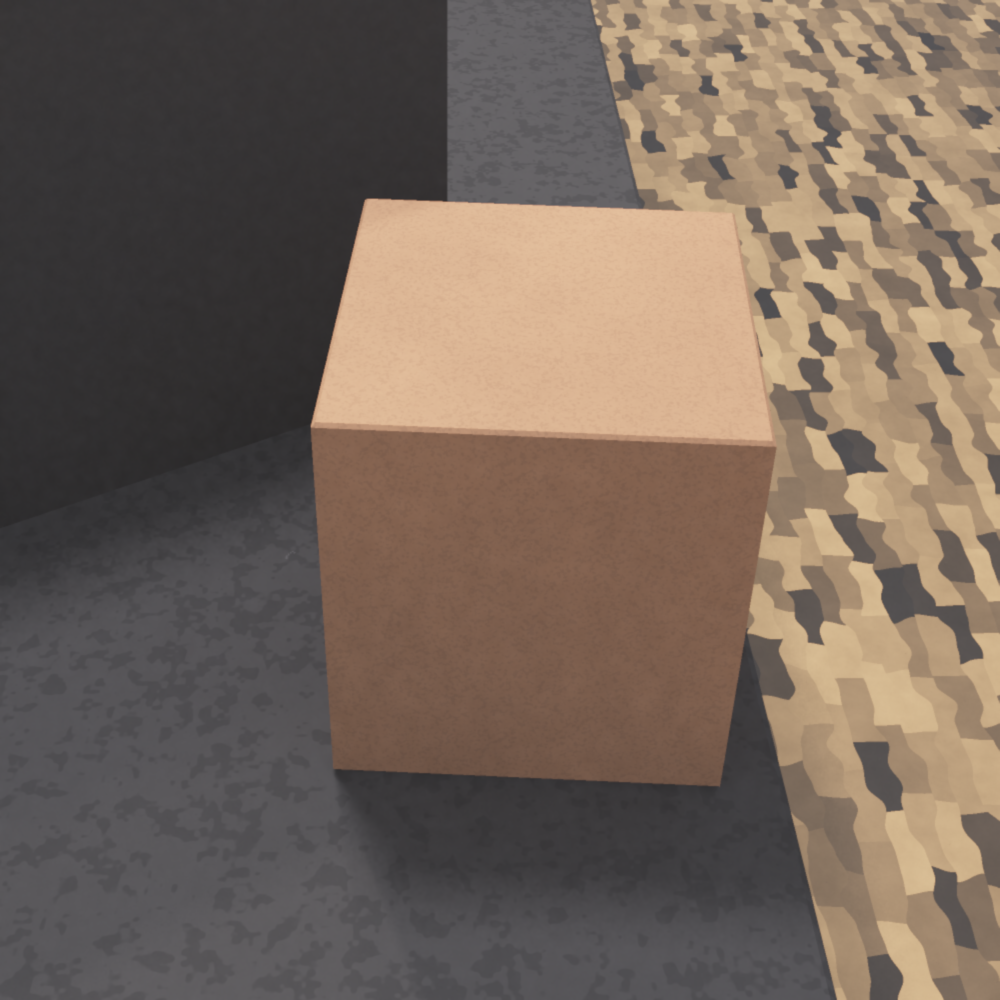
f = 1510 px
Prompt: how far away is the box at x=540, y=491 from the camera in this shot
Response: I'd say 30.1 cm.

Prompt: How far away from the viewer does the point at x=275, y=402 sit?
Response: 45.3 cm.

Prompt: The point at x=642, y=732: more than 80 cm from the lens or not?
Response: Nope.

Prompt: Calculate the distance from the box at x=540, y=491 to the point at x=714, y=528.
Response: Straight line: 3.6 cm.

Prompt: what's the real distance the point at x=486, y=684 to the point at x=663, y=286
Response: I get 9.7 cm.

